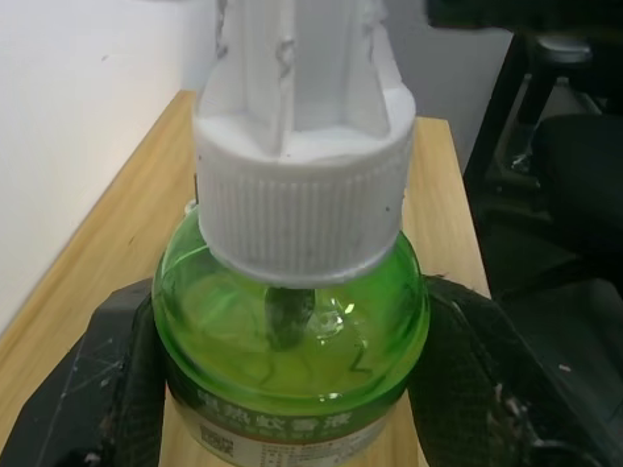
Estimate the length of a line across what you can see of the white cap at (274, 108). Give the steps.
Actual size ≈ 2.5 cm
Endpoints: (196, 108), (414, 108)
Size in pixels = 414 − 196 = 218 px
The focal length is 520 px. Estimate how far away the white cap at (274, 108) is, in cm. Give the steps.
Depth = focal length × actual size / size in pixels = 520 × 2.5 / 218 = 6.0 cm
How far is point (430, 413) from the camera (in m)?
0.079
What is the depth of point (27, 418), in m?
0.061
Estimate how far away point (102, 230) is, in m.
0.414
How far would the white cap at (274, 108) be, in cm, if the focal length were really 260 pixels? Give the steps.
Depth = focal length × actual size / size in pixels = 260 × 2.5 / 218 = 3.0 cm
